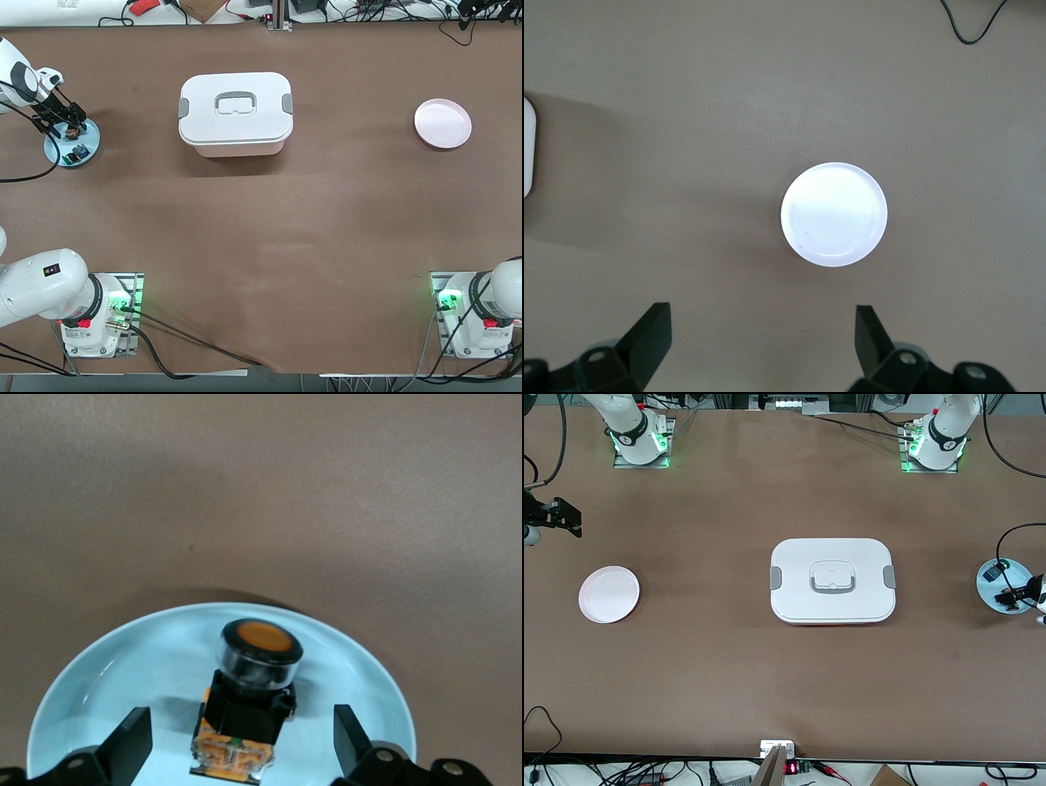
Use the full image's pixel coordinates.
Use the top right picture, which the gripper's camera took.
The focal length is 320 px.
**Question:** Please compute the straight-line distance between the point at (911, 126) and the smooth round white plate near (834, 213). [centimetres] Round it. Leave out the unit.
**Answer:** 20

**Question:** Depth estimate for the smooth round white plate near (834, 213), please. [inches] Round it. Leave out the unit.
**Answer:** 22

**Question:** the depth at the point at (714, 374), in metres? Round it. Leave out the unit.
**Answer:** 0.61

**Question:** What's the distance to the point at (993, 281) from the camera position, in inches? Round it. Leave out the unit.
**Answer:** 23

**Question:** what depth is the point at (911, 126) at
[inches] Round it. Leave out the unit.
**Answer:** 21

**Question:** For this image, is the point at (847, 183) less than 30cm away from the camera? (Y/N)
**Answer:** N

